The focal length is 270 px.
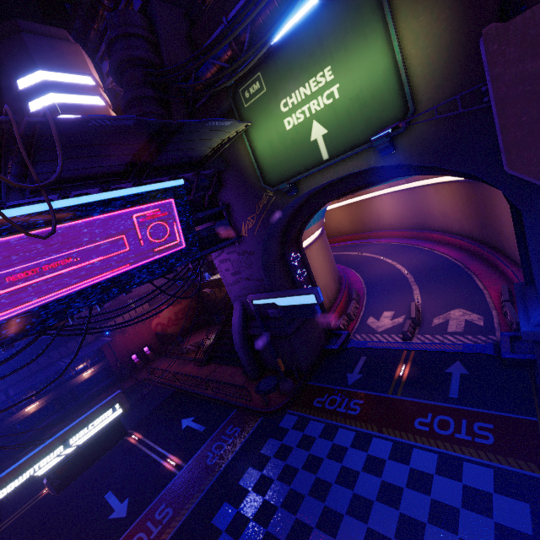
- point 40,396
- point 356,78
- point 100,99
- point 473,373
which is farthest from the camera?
point 100,99

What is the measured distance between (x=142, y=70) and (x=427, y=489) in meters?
24.9

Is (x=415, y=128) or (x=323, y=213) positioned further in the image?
(x=323, y=213)

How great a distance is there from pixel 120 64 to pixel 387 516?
25467 mm

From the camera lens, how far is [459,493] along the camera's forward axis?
388 inches

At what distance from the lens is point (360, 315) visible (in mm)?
25281

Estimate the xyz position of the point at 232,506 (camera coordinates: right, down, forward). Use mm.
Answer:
(-1743, 10984, 12531)

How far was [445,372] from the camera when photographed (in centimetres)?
1527

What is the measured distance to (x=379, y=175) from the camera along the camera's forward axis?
14.3 meters

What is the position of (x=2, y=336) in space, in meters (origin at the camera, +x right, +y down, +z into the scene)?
(-9.14, 2.26, 9.21)

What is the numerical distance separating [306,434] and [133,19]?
25644mm

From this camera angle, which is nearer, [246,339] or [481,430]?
[481,430]

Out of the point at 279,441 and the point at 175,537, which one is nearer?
the point at 175,537

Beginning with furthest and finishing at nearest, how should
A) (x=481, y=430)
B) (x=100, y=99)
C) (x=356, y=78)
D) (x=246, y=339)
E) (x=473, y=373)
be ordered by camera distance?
(x=100, y=99)
(x=246, y=339)
(x=473, y=373)
(x=481, y=430)
(x=356, y=78)

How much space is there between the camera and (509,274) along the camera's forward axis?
20.8 meters

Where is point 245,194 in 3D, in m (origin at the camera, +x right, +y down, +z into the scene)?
(-1.49, -4.69, 16.77)

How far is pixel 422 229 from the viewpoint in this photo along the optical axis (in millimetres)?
39500

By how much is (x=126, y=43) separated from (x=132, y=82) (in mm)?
2007

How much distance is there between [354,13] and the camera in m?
9.76

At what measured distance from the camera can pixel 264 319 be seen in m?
20.3

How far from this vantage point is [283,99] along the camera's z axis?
12.5 meters

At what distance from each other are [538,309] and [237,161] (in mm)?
15832

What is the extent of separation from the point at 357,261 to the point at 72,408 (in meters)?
40.1
